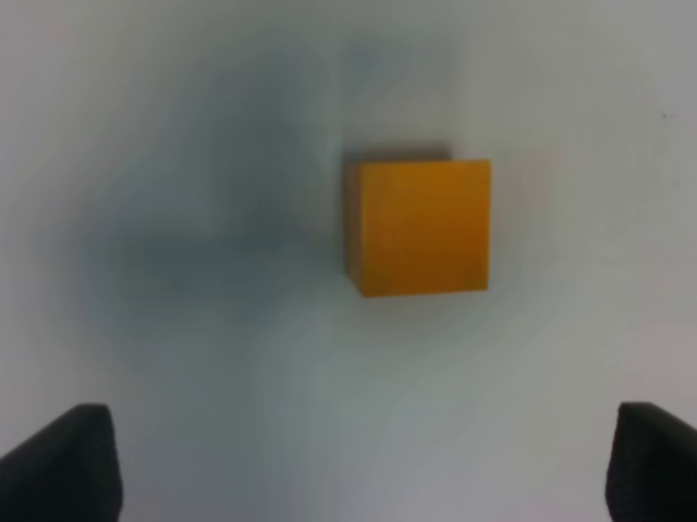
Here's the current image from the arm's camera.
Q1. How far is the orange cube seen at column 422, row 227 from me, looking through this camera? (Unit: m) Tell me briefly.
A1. Approximately 0.231 meters.

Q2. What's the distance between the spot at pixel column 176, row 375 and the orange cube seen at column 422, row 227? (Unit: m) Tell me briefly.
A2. About 0.116 meters apart.

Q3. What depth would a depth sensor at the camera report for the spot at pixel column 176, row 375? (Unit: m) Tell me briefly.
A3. Its depth is about 0.265 meters.

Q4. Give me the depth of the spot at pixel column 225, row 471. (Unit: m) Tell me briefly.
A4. 0.271 meters or so.

